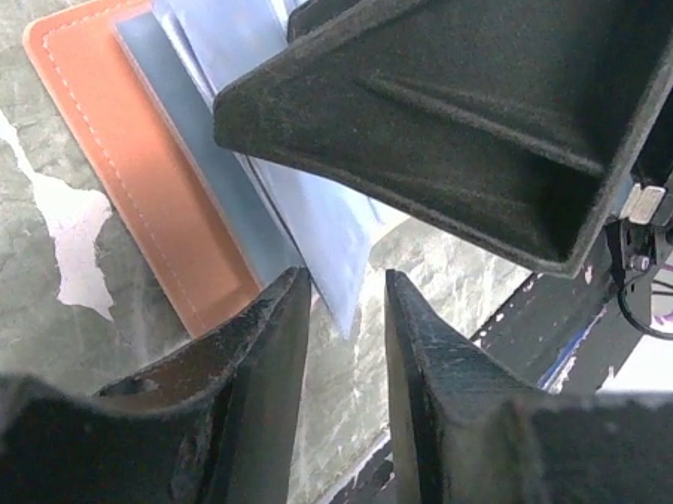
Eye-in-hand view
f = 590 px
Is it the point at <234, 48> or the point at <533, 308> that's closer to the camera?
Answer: the point at <234, 48>
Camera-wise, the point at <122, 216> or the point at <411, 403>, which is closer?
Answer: the point at <411, 403>
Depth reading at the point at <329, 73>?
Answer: 11.0 cm
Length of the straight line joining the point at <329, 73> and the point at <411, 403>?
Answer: 6.4 cm
